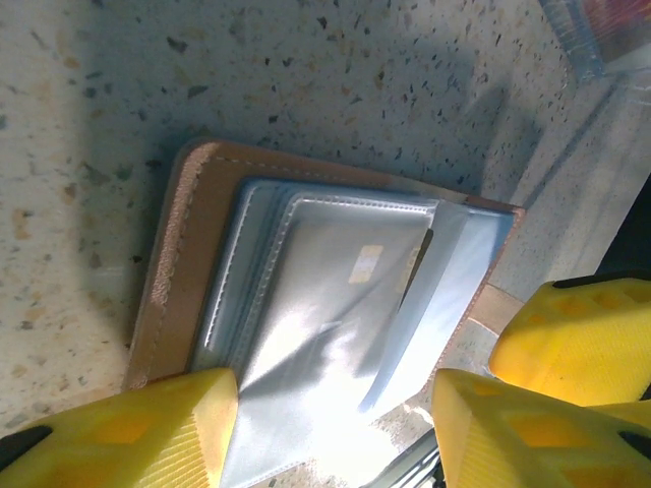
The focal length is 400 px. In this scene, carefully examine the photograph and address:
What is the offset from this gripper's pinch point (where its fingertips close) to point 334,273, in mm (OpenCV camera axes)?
(1, -27, 3)

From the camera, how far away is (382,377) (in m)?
0.15

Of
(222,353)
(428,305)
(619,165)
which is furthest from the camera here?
(619,165)

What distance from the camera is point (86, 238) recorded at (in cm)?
6.6

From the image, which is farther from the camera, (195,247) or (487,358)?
(487,358)

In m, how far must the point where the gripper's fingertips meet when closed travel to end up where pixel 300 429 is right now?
0.04

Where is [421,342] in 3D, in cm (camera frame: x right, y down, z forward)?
(3.8, 3.9, 15.8)

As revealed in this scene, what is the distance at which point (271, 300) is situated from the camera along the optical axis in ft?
0.28

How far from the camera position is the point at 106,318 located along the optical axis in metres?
0.07

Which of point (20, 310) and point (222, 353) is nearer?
point (20, 310)

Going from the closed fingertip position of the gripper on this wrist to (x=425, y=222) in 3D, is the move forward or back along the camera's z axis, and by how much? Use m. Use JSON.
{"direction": "forward", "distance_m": 0.022}

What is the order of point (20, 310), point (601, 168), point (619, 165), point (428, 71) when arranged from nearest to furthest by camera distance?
1. point (20, 310)
2. point (428, 71)
3. point (601, 168)
4. point (619, 165)

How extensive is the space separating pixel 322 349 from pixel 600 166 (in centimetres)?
30.4

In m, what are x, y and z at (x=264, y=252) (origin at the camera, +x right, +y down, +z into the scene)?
(-0.012, 0.002, 0.080)

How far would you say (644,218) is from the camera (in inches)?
22.91

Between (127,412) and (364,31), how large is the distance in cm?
9.0

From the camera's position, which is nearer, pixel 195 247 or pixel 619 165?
pixel 195 247

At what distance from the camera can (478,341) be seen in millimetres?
276

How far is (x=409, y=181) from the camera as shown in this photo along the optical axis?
114mm

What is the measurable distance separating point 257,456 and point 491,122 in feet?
0.46

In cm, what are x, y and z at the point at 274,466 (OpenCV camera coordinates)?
(-1.6, 6.8, 12.0)

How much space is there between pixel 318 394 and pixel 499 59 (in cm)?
12.4

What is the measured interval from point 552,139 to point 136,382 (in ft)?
0.70

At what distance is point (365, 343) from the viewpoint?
0.12 m

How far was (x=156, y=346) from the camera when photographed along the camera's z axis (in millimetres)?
77

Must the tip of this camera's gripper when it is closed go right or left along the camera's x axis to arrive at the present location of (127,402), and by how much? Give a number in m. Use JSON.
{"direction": "left", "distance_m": 0.037}

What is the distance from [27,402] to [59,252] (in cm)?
3.0
